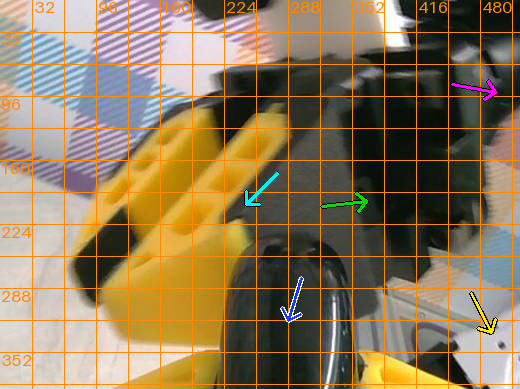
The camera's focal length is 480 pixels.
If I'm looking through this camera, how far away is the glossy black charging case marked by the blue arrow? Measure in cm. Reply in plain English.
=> Judging by eye, the glossy black charging case marked by the blue arrow is 6.4 cm from the camera.
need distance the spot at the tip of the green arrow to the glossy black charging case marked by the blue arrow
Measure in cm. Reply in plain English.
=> The straight-line distance between the spot at the tip of the green arrow and the glossy black charging case marked by the blue arrow is 7.0 cm.
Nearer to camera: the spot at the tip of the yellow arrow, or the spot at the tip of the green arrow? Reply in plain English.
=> Of the spot at the tip of the yellow arrow and the spot at the tip of the green arrow, the lower depth value goes to the spot at the tip of the green arrow.
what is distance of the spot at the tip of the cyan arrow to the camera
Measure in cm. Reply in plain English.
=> The spot at the tip of the cyan arrow lies at roughly 9.9 cm from the camera.
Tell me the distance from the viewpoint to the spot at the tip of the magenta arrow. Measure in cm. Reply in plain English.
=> The camera is separated from the spot at the tip of the magenta arrow by 17.0 cm.
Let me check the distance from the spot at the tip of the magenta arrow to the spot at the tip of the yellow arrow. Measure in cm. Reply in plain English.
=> The real-world distance between the spot at the tip of the magenta arrow and the spot at the tip of the yellow arrow is approximately 28.4 cm.
